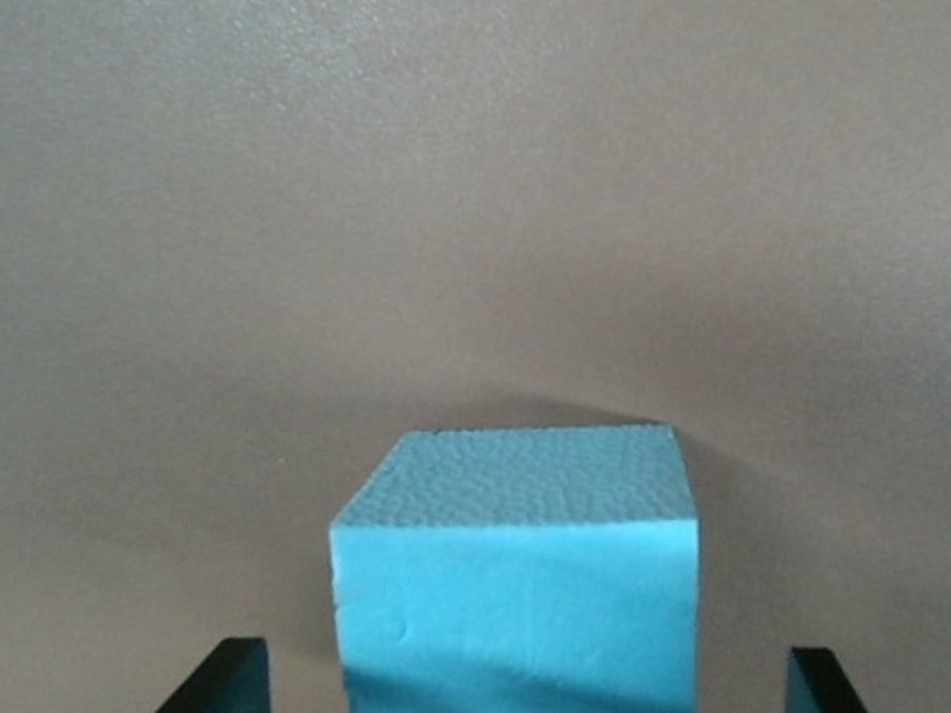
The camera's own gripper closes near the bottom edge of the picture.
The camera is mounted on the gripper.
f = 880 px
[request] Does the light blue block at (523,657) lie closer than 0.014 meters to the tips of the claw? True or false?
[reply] false
